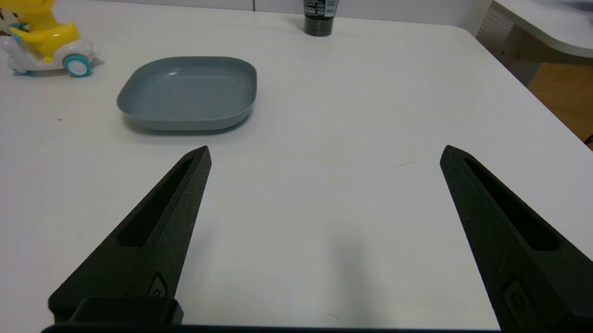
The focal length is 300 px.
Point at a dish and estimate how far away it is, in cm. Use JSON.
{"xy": [190, 92], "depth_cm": 33.7}
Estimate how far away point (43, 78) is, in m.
0.353
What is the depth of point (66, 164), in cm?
25.2
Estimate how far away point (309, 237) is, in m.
0.213
